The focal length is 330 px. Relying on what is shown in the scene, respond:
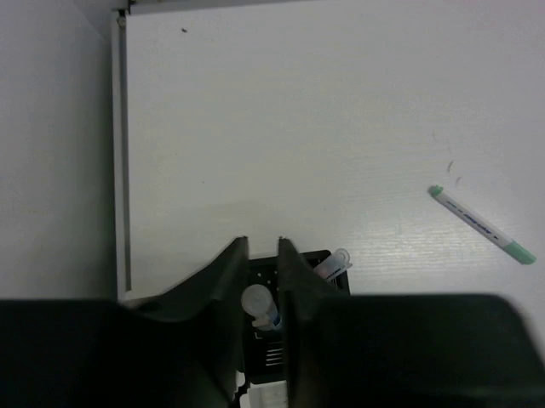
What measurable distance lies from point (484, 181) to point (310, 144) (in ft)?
0.63

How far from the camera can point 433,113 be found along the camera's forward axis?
369 millimetres

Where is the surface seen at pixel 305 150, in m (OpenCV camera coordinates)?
(0.032, -0.059, 0.365)

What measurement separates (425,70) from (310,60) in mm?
131

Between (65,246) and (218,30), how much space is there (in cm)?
31.0

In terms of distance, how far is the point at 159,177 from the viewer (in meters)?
0.36

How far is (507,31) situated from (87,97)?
1.771 ft

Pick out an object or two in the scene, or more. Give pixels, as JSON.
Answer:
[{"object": "clear cap", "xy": [258, 305]}, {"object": "black mesh container", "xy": [343, 286]}]

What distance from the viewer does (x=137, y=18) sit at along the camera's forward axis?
0.39 m

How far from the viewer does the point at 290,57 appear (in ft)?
1.25

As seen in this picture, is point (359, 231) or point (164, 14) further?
point (164, 14)

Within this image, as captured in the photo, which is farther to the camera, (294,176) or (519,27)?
(519,27)

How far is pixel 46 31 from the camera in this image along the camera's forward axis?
386 mm

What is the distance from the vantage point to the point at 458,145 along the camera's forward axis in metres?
0.36

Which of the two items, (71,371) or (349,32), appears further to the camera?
(349,32)

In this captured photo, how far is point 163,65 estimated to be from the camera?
382 mm

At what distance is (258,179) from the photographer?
0.36 meters

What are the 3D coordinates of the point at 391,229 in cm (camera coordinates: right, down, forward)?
(12.2, 2.6, 35.0)
